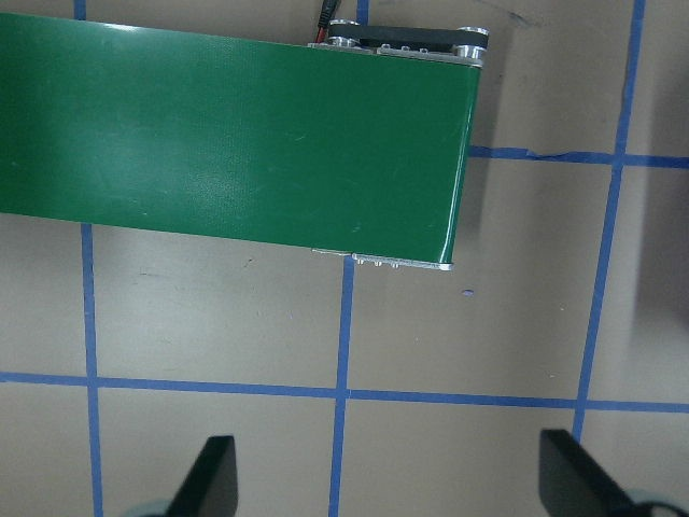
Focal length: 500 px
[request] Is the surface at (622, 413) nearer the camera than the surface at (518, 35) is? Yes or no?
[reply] No.
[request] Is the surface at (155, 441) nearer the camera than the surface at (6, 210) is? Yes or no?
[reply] No.
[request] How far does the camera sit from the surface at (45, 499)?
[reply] Its depth is about 51.4 cm.
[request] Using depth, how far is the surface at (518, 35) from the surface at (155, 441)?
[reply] 51.4 cm
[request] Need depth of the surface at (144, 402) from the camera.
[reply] Roughly 49.3 cm from the viewpoint.
